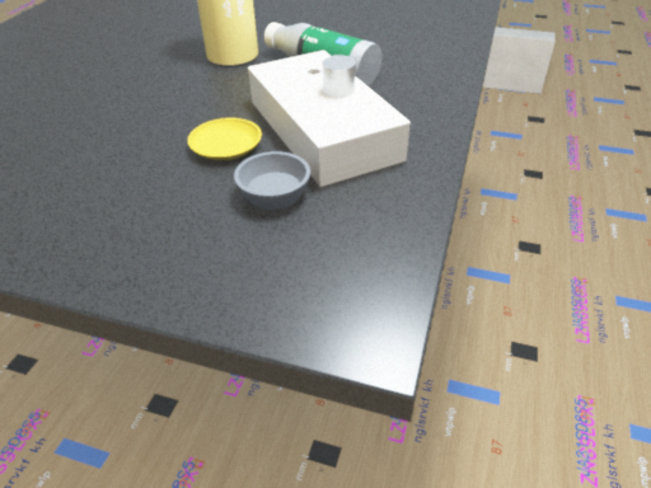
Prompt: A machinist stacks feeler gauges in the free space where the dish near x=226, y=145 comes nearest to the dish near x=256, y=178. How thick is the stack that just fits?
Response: 3 cm.

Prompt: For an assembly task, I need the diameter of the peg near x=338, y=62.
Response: 3 cm.

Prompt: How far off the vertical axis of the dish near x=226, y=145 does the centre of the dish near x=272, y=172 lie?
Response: 9 cm.

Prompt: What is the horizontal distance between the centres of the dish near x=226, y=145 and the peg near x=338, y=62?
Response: 12 cm.

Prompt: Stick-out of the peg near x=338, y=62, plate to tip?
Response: 3 cm.

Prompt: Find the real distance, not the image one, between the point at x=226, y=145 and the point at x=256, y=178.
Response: 7 cm.

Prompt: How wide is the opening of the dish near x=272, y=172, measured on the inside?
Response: 6 cm.

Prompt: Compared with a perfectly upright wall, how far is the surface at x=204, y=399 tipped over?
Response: 90°.

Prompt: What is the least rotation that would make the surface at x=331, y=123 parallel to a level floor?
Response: 0°.

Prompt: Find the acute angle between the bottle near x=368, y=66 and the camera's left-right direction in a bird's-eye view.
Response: 39°.

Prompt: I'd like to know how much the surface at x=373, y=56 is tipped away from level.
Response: 90°.

